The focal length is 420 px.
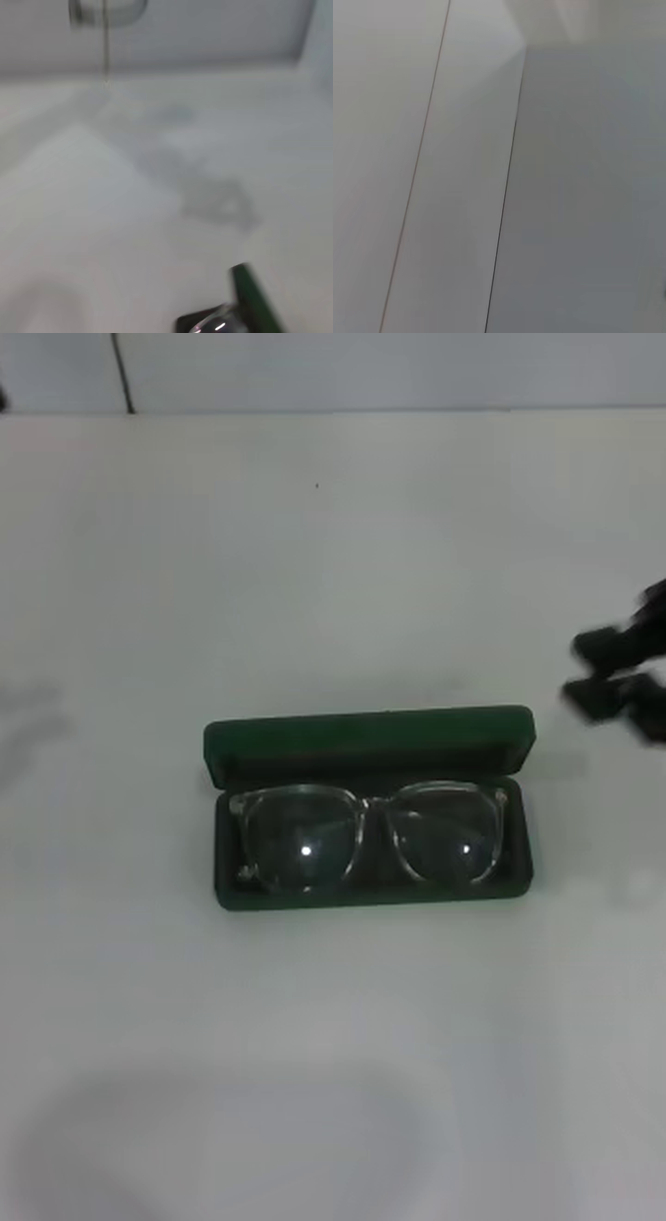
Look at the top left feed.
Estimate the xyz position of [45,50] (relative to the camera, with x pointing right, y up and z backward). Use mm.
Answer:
(-203, 196, -722)

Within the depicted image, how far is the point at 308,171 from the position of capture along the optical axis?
634 mm

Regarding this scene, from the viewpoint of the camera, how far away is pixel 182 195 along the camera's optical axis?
56.3cm

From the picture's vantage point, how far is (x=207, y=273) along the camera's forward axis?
0.465 m

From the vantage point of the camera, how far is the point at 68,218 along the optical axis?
0.519 meters

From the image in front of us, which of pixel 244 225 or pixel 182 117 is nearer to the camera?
pixel 244 225

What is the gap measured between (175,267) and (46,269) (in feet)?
0.456

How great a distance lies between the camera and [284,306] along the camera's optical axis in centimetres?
44.0

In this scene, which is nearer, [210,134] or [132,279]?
[132,279]

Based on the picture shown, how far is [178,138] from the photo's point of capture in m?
0.675

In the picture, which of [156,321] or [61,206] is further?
[61,206]

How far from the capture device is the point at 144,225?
51.6 cm

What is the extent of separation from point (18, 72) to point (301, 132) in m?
0.494

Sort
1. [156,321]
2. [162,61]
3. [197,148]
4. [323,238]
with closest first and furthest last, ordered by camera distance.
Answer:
[156,321] < [323,238] < [197,148] < [162,61]

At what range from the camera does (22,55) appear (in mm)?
711

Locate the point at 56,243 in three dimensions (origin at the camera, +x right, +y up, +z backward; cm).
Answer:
(-12.5, -8.8, -48.8)

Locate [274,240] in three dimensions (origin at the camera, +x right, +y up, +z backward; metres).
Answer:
(0.133, -0.091, -0.515)

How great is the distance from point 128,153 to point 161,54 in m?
0.252

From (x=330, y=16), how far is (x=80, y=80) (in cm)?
44.4

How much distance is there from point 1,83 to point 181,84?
32.3 centimetres

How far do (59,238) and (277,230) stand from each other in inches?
10.51

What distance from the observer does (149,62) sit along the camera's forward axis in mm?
793

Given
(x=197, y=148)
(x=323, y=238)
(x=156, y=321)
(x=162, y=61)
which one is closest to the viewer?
(x=156, y=321)
